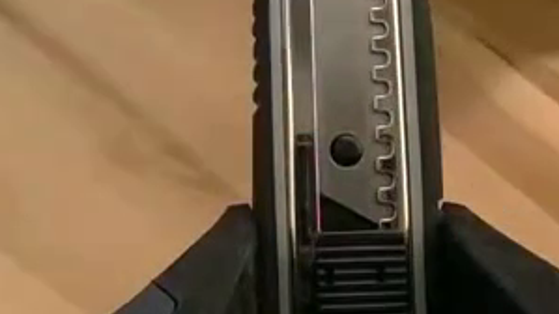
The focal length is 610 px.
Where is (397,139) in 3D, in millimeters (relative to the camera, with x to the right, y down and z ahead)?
(19, -3, 98)

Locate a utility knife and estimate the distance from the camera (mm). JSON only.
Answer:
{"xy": [331, 58], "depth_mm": 101}

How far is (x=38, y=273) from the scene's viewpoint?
29.6 centimetres

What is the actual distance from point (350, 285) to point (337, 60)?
37 mm

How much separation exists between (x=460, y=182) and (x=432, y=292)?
20.2 cm

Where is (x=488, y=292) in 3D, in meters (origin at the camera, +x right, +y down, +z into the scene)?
(0.027, 0.017, 0.078)

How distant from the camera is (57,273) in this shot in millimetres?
295

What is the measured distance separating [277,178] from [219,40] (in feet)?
0.641

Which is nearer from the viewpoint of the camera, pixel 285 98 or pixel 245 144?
pixel 285 98

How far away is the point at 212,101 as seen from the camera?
28.6 centimetres

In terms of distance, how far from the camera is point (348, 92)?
0.328ft

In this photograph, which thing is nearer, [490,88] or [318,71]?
[318,71]

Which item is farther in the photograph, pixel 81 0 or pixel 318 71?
pixel 81 0

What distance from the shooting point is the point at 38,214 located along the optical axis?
29.3 centimetres

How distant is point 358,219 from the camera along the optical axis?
0.095m

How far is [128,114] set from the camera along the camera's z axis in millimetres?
287

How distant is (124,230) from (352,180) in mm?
216

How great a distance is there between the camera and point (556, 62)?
280 mm
